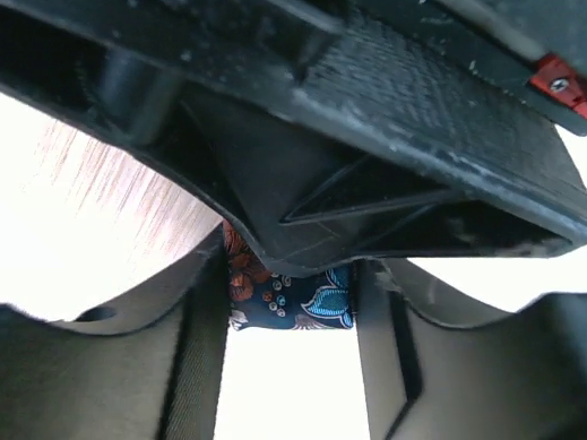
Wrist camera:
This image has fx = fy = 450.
**Question:** How far is the navy floral fabric necktie at column 267, row 299 from the end of the gripper fingers in millimetres?
**Answer:** About 29 millimetres.

